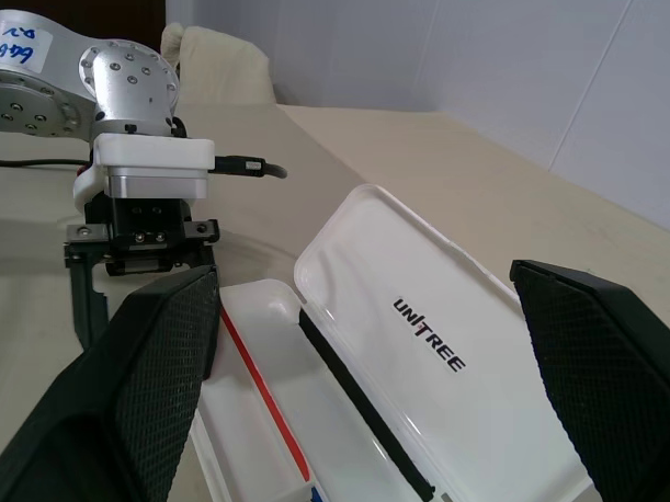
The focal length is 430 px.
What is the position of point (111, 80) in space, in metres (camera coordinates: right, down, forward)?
(-0.127, -0.097, 0.245)

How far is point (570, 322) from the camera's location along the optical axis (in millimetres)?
79

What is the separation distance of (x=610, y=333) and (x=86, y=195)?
0.809ft

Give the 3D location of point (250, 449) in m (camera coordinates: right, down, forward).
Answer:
(-0.044, 0.105, 0.228)

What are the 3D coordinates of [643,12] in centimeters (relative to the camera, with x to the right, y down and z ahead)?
(48.1, -37.3, 67.5)

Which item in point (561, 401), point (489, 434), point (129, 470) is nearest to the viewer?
point (129, 470)

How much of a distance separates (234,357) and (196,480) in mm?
81

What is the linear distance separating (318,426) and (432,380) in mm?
70

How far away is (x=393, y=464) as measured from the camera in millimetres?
236

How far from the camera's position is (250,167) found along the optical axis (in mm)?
285

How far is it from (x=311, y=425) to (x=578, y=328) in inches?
7.82

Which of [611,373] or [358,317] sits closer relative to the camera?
[611,373]

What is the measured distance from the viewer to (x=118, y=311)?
0.072m

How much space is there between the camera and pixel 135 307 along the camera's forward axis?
73 mm

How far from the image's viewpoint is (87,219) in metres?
0.243

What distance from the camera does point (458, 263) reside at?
0.247 meters

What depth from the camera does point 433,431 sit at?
233 mm

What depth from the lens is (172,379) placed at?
7.4 cm

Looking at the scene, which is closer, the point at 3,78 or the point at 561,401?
the point at 561,401

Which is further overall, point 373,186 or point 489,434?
point 373,186

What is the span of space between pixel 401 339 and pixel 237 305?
0.130 metres

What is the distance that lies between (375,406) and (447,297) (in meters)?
0.077

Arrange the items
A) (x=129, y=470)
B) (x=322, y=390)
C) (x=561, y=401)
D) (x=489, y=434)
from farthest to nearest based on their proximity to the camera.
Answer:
(x=322, y=390)
(x=489, y=434)
(x=561, y=401)
(x=129, y=470)
